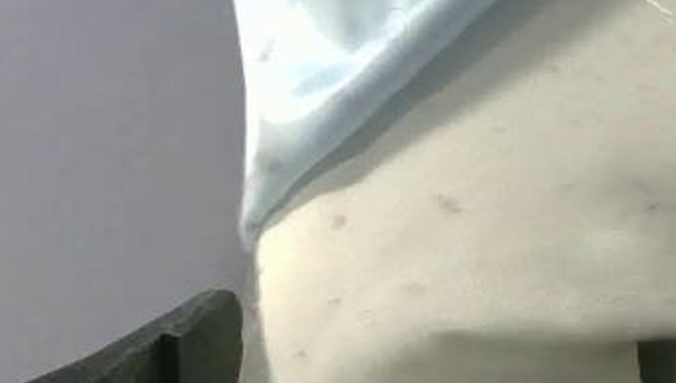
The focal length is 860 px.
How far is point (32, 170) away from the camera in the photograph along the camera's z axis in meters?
0.699

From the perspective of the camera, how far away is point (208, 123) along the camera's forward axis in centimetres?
74.0

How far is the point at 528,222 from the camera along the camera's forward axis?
0.412 feet

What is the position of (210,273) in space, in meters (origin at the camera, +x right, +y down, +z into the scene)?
(-0.106, 0.071, 0.761)

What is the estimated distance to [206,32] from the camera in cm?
72.9

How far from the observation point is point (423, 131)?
0.132m

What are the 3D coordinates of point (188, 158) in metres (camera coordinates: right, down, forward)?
(-0.120, -0.027, 0.739)

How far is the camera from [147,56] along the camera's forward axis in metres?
0.716

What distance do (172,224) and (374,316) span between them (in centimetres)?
62.3

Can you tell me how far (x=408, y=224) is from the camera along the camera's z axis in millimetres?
134

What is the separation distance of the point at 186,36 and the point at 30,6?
0.375ft

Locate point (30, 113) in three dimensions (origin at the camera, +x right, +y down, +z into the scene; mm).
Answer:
(-229, -59, 694)

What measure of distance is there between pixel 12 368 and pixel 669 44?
0.694 metres

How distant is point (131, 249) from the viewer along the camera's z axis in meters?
0.734

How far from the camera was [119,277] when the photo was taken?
2.411 feet

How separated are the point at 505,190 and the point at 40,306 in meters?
0.651

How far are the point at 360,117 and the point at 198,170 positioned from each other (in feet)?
2.032
